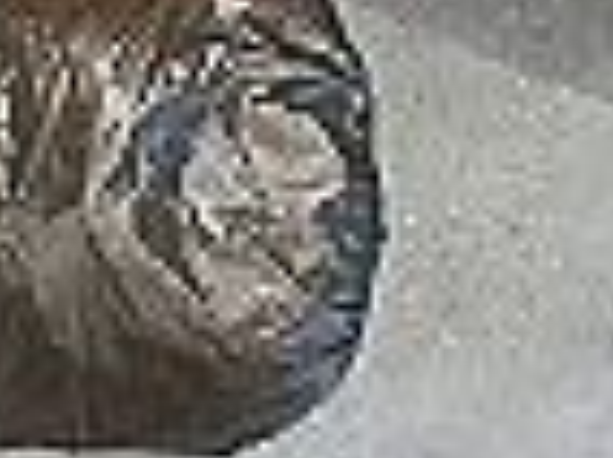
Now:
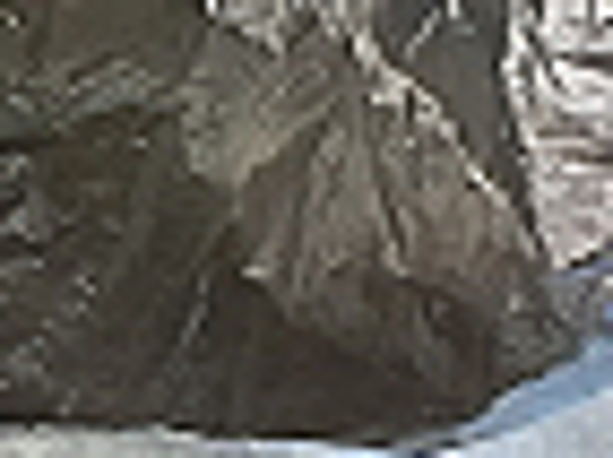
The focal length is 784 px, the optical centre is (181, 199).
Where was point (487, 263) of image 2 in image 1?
[187, 330]
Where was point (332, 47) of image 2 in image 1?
[79, 215]
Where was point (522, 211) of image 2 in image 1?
[200, 298]
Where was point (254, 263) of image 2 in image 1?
[57, 335]
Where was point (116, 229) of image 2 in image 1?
out of view
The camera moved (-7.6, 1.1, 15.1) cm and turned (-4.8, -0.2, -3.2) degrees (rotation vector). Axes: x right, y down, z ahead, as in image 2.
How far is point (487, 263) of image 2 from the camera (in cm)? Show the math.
Same point in image 1: (187, 330)
Lens distortion: small
With the camera's turn undone = (187, 330) rotated by (4.8, 0.2, 3.2) degrees = (184, 264)
Shift in x = 184 - 487 = -303 px
Pixels from centre = 184 - 181 = 3 px
Depth = (focal length * move right - pixels from centre * move ahead) / shift = (784 * (-7.6) - 3 * 15.1) / (-303) = (-5958.4 - 45.3) / (-303) = -6003.7 / (-303) = 19.8 cm
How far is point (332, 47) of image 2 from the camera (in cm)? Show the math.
Same point in image 1: (79, 215)
Lens distortion: small
With the camera's turn undone = (79, 215) rotated by (4.8, 0.2, 3.2) degrees = (83, 144)
Shift in x = 83 - 332 = -249 px
Pixels from centre = 83 - 181 = -98 px
Depth = (focal length * move right - pixels from centre * move ahead) / shift = (784 * (-7.6) - (-98) * 15.1) / (-249) = (-5958.4 - (-1479.8)) / (-249) = -4478.6 / (-249) = 18.0 cm
